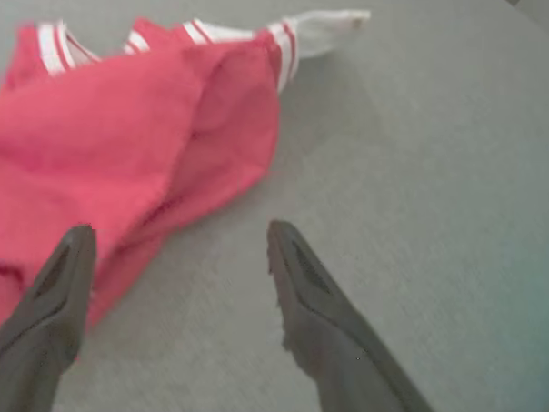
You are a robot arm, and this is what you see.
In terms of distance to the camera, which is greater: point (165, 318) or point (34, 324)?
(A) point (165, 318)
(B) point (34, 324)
(A) point (165, 318)

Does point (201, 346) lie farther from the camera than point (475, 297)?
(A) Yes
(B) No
(B) No

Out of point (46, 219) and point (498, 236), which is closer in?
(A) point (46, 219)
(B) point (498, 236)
(A) point (46, 219)

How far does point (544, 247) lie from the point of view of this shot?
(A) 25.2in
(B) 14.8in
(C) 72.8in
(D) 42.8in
(B) 14.8in

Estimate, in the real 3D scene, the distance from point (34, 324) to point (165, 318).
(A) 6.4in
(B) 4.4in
(A) 6.4in

